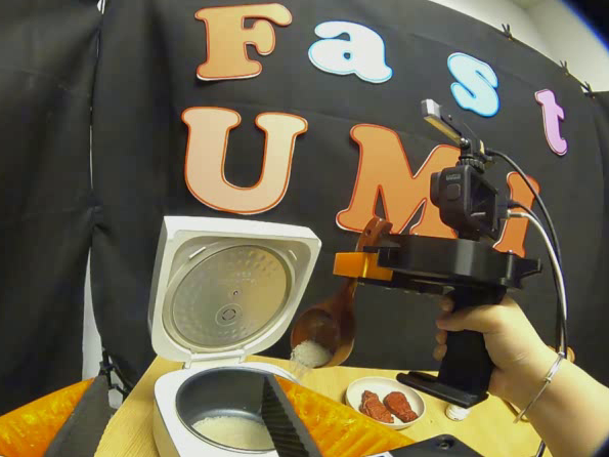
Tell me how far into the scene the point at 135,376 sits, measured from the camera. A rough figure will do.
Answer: 37in or so.
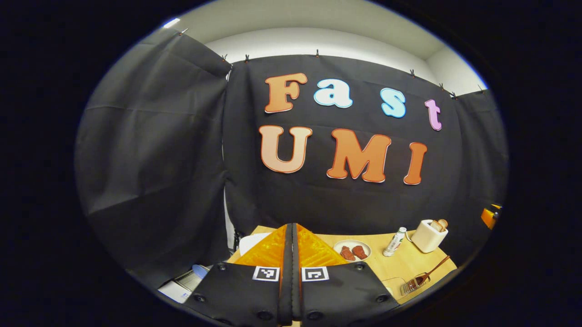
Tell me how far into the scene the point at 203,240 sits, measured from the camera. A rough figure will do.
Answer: 28in or so.
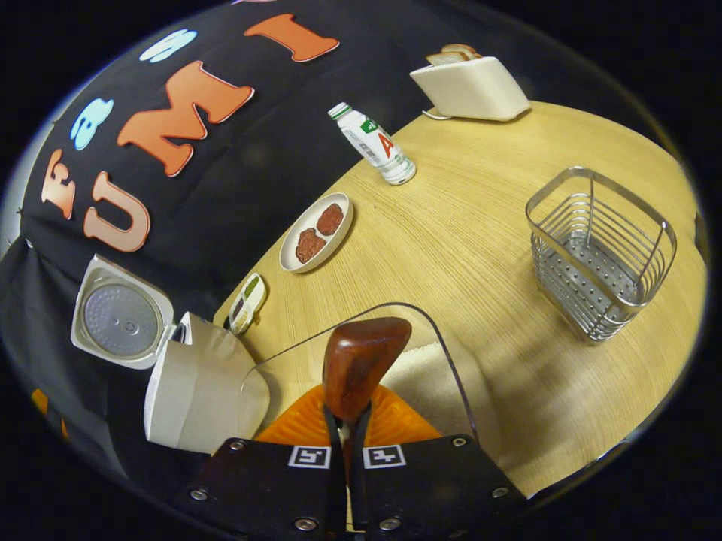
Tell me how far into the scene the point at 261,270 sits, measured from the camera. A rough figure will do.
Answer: 25in or so.
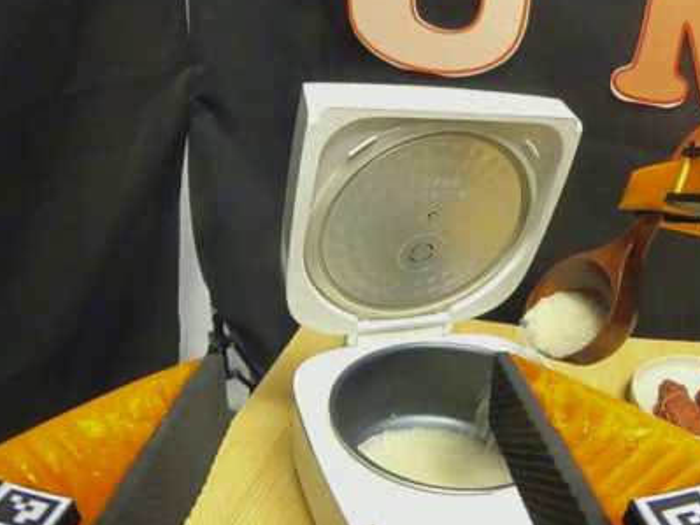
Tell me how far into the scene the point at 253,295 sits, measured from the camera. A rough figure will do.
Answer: 45in or so.
